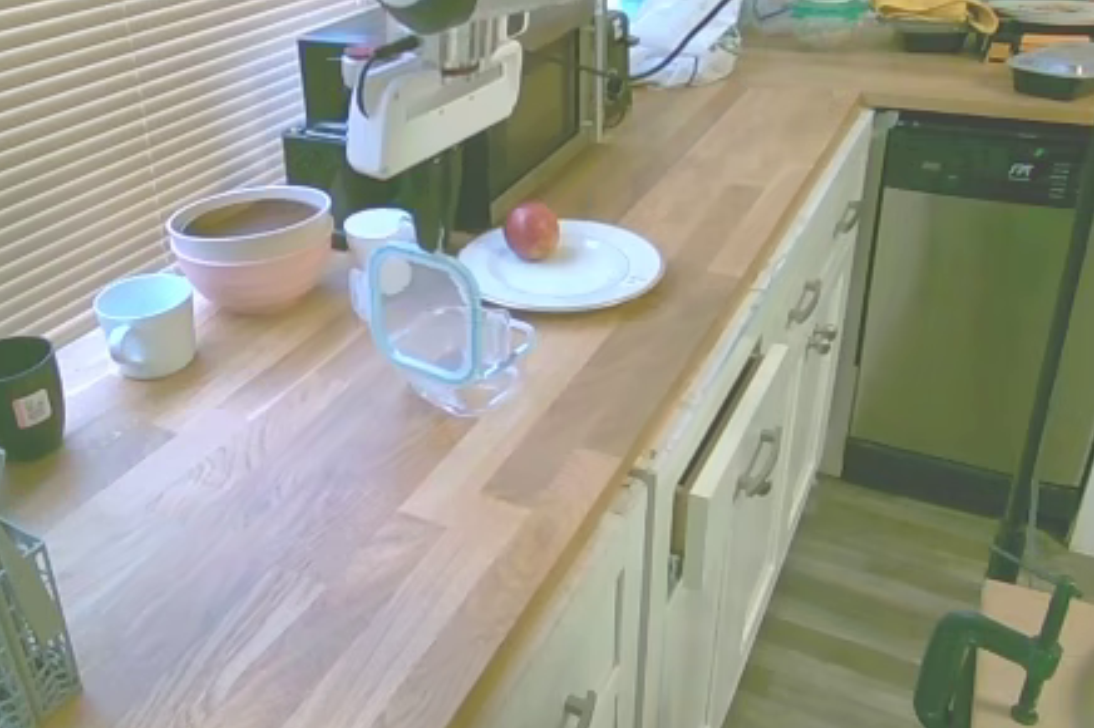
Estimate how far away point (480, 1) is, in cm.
60.4
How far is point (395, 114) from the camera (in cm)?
72.6
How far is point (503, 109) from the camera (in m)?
0.856
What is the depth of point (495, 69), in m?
0.829
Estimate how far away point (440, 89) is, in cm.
77.0
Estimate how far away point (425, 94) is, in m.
0.750
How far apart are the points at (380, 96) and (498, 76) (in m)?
0.159
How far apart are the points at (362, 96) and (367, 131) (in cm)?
2.7
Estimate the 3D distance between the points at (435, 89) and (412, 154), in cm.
5.3
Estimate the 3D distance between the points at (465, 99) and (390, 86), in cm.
10.4
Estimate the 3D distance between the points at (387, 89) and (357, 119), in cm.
3.4
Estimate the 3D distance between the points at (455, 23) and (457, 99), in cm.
17.8
